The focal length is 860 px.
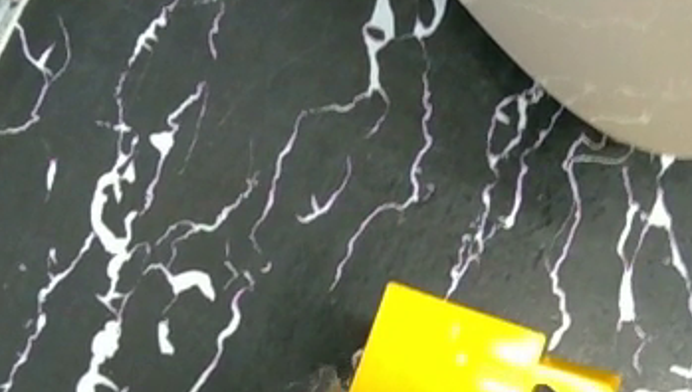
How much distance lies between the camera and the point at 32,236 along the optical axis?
30.2 centimetres

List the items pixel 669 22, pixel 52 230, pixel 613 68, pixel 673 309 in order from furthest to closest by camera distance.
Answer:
pixel 52 230 → pixel 673 309 → pixel 613 68 → pixel 669 22

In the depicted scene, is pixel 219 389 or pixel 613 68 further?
pixel 219 389

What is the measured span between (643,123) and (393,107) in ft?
0.336

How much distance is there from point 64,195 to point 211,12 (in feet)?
0.265

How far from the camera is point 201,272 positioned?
0.293m

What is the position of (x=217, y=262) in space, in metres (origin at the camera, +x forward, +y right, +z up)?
(0.294, -0.042, -0.023)

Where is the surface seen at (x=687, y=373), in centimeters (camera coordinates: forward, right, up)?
(27.0, 11.3, -5.8)

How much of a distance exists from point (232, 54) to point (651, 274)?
0.533ft

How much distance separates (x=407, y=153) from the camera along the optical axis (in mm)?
297

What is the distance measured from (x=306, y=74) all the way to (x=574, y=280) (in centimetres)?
11.6

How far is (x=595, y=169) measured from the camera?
0.951ft

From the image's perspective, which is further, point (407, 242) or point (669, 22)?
point (407, 242)

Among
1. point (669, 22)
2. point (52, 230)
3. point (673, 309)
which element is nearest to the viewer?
point (669, 22)

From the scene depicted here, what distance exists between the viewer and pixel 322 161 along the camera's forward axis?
11.77 inches

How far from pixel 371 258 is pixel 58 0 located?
5.66 inches

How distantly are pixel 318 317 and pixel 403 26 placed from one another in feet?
0.347

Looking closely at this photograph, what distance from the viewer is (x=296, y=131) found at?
30.2 cm

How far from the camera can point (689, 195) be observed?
284 mm

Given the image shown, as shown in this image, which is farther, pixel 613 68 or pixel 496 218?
pixel 496 218

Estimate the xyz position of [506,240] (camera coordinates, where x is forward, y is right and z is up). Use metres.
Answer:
(0.287, 0.055, -0.015)

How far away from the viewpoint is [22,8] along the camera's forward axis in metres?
0.323

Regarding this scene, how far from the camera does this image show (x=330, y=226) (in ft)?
0.962
